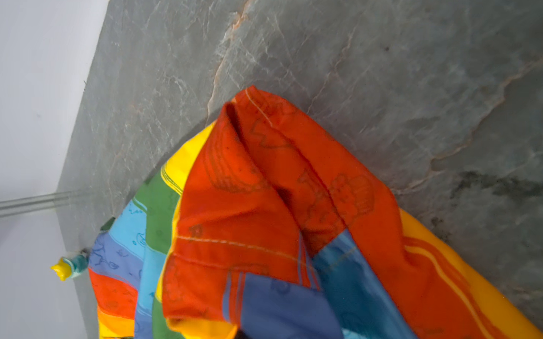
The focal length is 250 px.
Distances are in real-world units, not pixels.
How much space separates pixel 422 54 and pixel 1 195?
34.78 inches

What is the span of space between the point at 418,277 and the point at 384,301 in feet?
0.046

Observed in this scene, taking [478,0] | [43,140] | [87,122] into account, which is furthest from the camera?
[43,140]

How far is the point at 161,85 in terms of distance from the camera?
22.0 centimetres

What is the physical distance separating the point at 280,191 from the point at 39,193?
2.771 feet

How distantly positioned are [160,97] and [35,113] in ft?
1.154

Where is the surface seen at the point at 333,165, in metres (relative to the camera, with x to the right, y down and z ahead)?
(0.026, -0.001, 0.103)

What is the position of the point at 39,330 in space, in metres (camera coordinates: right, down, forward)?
(-0.566, 0.370, 0.594)

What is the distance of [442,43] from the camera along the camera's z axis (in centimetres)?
9.0

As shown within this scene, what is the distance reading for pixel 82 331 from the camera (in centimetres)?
63.5

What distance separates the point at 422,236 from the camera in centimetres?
9.1

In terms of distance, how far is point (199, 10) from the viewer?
17.4 cm

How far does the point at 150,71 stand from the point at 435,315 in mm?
255

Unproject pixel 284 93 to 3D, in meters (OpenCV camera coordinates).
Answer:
(0.007, -0.038, 0.136)

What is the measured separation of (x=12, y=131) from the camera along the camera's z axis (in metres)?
0.437

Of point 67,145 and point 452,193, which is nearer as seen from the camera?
point 452,193

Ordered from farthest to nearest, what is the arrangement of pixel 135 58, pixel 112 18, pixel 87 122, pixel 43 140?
pixel 43 140, pixel 87 122, pixel 112 18, pixel 135 58

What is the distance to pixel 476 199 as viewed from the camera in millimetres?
87

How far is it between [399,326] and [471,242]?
0.039 meters

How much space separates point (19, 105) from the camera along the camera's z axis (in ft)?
1.290

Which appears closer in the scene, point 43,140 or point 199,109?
point 199,109

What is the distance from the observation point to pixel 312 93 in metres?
0.125

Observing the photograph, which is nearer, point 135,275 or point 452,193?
point 452,193
